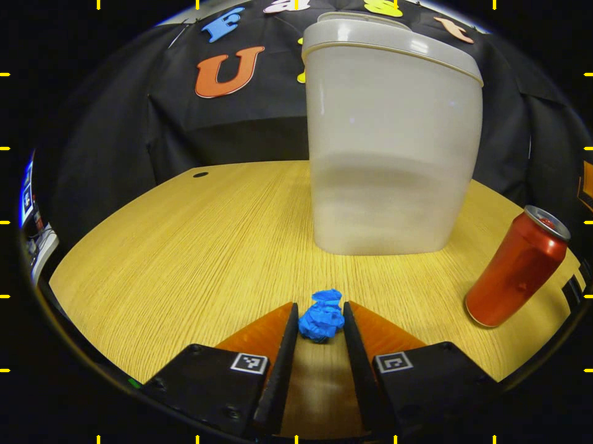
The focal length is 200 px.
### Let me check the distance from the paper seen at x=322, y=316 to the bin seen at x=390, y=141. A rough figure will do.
Around 16 cm.

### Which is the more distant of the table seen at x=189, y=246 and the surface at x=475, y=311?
The table seen at x=189, y=246.

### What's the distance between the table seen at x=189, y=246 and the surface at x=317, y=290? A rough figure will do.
Around 17 cm.

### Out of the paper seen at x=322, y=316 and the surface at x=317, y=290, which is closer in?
The paper seen at x=322, y=316.

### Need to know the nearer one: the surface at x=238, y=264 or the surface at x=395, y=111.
The surface at x=395, y=111.

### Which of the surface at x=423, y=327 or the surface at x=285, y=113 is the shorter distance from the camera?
The surface at x=423, y=327.

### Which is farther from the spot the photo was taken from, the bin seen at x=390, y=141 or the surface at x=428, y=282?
The surface at x=428, y=282.

